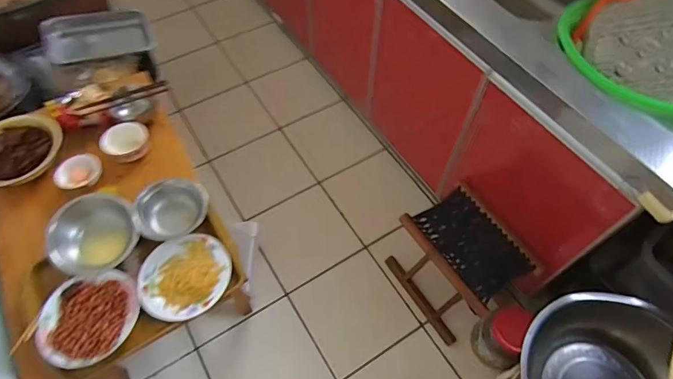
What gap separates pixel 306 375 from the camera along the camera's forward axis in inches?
49.09

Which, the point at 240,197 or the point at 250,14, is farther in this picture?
the point at 250,14

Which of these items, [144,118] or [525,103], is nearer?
[525,103]

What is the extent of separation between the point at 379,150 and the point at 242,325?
817 mm

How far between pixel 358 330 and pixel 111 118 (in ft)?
3.162

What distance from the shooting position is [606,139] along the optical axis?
0.724m

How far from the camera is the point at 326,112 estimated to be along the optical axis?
1813 mm

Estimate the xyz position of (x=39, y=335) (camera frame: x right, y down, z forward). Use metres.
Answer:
(-0.613, 0.302, 0.864)

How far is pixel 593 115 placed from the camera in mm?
735

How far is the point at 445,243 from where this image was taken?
112.1 centimetres

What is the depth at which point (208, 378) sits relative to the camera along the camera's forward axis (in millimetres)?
1238

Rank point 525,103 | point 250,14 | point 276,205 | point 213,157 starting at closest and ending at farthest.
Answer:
point 525,103
point 276,205
point 213,157
point 250,14

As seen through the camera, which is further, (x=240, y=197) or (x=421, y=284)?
(x=240, y=197)

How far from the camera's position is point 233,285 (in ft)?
3.114

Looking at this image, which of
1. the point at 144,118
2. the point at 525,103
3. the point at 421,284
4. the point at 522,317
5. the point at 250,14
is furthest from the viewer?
the point at 250,14

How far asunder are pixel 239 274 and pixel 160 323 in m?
0.192

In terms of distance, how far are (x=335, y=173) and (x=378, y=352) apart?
678 mm

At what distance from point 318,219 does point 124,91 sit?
73.6 cm

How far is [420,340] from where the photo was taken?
1.284m

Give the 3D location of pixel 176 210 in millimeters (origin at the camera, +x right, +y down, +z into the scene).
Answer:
(-408, 54, 1066)

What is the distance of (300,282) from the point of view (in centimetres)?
138.6

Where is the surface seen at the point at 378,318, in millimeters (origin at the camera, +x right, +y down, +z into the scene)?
(132, 413, 1330)

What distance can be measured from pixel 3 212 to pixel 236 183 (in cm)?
68.9
